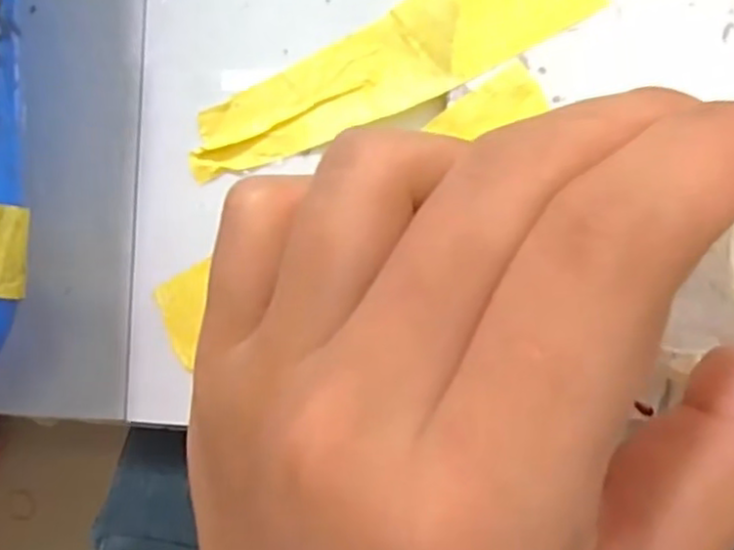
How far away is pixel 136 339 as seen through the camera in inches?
5.50

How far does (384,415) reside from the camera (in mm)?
90

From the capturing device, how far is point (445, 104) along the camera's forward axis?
136 mm

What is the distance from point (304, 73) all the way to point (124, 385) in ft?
0.238

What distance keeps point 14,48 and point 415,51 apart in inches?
2.92

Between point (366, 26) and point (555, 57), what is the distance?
0.036 meters

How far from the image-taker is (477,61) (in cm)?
13.5

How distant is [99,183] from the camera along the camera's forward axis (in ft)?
0.427

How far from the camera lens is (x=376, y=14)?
137mm

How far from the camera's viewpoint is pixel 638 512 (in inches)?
4.35

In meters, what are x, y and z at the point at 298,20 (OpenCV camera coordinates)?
(-0.014, -0.052, 0.138)

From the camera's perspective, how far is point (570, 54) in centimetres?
13.7

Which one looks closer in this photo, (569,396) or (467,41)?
(569,396)

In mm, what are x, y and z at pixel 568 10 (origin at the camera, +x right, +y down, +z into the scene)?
(37, -51, 136)

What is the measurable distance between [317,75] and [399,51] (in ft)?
0.055

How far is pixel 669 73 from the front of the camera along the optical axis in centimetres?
13.8

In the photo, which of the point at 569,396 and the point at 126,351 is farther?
the point at 126,351

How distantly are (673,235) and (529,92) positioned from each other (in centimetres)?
5.9

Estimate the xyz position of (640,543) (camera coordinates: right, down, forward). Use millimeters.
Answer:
(37, 37, 108)

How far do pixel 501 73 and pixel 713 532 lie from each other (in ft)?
0.268
